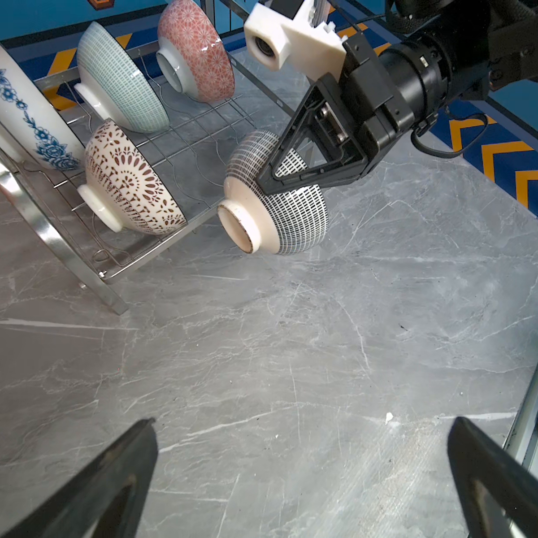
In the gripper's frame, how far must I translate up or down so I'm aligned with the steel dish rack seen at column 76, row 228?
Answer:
down: 38 mm
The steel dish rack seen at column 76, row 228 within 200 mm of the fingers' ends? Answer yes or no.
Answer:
no
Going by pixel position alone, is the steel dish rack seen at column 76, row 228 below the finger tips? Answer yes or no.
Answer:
no
